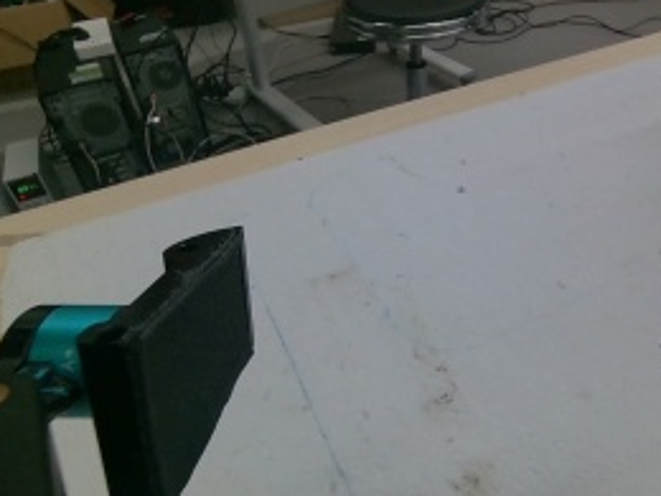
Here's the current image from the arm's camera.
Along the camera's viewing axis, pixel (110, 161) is 149.7 cm out.
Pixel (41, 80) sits 140.9 cm from the camera.
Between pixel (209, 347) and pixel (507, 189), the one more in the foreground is pixel (209, 347).
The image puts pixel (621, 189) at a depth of 34.2 cm.
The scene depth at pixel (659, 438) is 21.4 cm.
